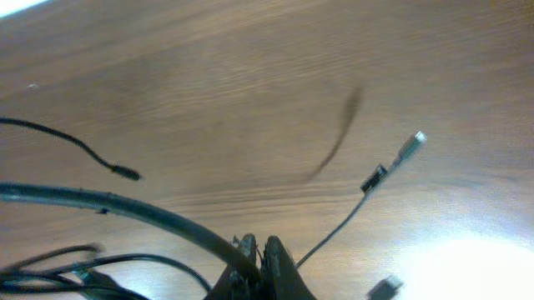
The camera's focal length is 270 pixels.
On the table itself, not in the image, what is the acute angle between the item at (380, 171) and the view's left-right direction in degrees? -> Roughly 51°
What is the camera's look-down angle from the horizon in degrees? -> Roughly 77°
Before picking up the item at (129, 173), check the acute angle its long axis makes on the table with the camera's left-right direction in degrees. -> Roughly 19°
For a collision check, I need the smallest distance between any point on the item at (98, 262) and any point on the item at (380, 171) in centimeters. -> Roughly 27.3 cm
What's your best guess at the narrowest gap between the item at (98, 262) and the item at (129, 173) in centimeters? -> Roughly 11.5 cm
